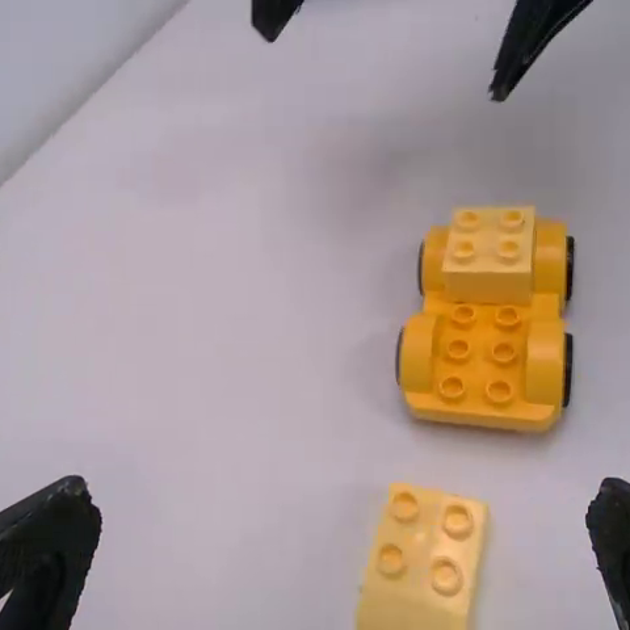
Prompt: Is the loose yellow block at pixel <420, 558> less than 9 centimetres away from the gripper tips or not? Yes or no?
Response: yes

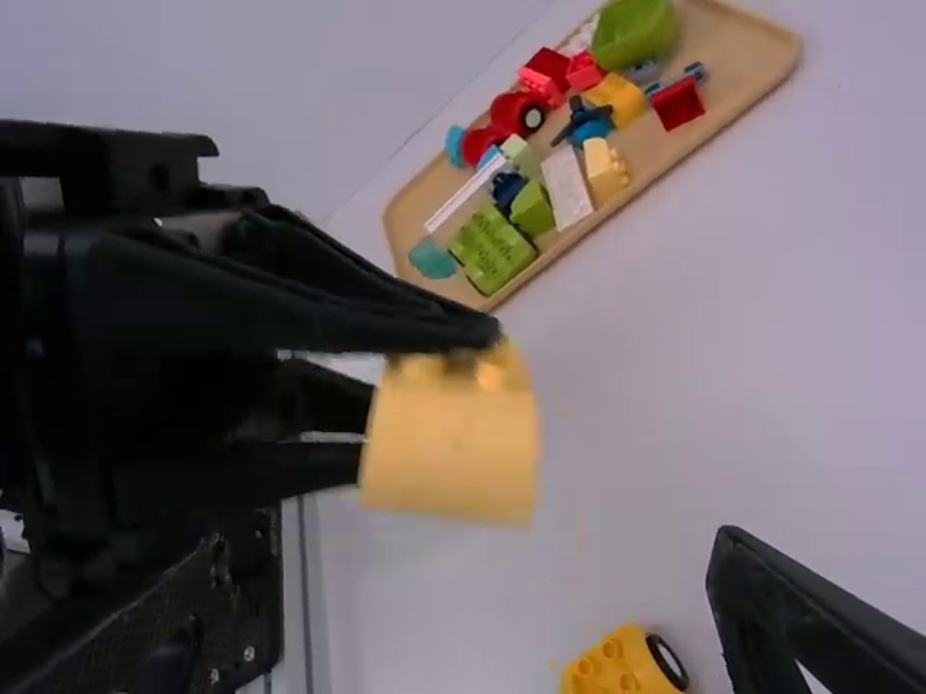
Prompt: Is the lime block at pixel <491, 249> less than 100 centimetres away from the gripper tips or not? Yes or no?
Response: yes

